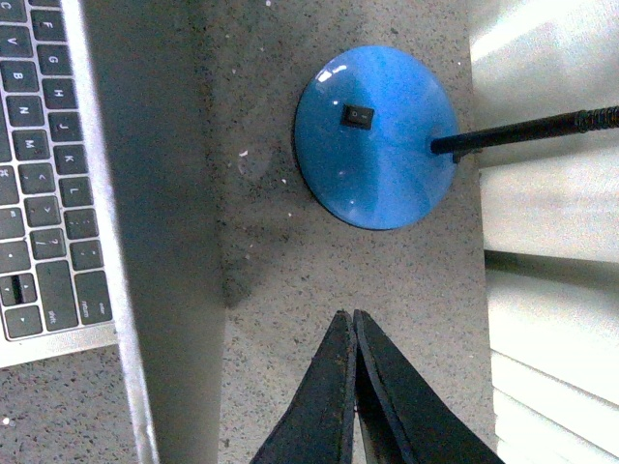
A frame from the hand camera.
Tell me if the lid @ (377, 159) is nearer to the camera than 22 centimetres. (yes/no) No.
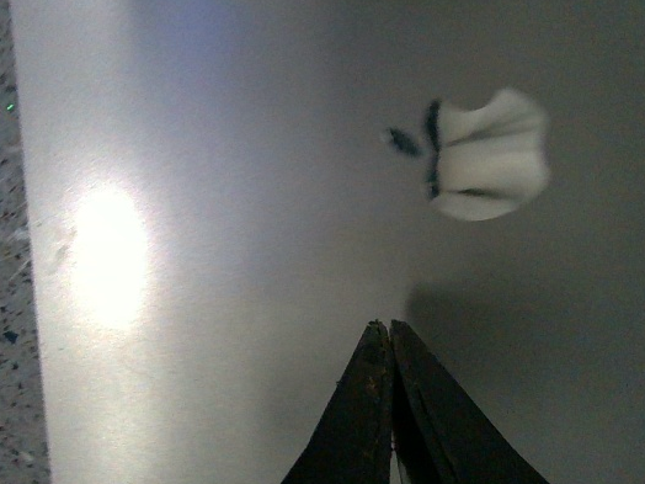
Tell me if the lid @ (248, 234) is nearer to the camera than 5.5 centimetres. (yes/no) No.
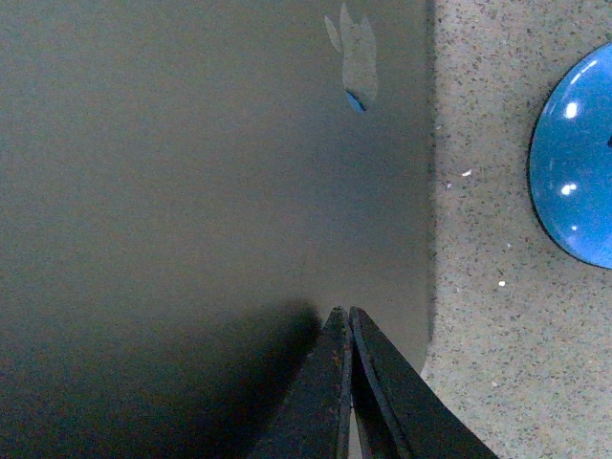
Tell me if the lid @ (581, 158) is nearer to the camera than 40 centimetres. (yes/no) Yes.
